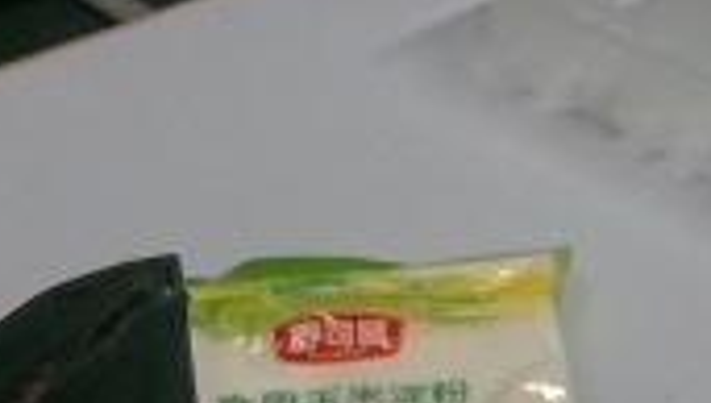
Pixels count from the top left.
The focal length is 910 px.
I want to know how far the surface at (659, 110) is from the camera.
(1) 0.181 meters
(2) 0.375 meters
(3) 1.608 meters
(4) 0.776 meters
2
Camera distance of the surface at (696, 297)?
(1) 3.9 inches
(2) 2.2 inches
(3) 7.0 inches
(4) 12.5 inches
4
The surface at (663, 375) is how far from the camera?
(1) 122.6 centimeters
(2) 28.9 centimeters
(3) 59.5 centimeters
2
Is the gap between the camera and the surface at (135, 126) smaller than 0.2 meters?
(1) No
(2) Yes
1
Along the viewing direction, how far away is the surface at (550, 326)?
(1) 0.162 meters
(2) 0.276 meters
2
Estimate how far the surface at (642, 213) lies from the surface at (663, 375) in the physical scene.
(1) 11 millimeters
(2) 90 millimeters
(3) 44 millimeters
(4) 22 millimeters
2
